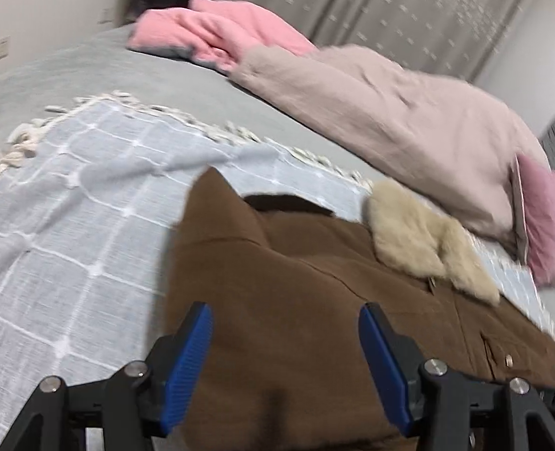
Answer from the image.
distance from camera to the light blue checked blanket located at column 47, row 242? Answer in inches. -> 8
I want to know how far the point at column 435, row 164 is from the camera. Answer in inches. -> 24
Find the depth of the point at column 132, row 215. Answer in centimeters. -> 26
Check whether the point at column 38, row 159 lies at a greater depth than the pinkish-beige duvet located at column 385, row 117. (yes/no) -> No
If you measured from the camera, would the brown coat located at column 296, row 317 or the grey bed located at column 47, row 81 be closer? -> brown coat
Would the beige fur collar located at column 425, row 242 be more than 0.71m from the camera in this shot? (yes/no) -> No
